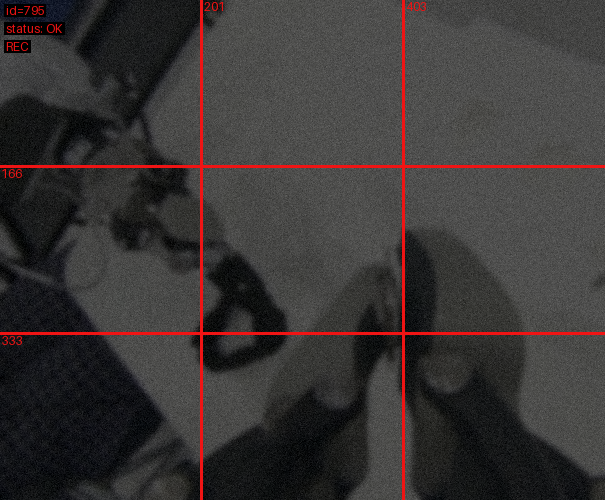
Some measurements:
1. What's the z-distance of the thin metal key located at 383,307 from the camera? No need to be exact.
Approx. 108 millimetres.
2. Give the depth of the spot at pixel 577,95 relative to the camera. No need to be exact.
Approx. 390 millimetres.
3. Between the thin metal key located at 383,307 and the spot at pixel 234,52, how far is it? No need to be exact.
Approx. 670 millimetres.
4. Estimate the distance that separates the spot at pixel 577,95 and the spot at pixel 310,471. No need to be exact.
Approx. 447 millimetres.
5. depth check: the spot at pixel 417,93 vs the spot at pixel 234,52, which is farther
The spot at pixel 234,52.
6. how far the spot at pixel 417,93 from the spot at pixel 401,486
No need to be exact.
Approx. 431 millimetres.
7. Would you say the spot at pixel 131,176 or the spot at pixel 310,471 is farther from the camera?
The spot at pixel 131,176.
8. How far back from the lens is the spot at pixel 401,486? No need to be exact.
Approx. 441 millimetres.
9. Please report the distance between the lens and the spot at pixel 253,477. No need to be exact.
Approx. 72 millimetres.
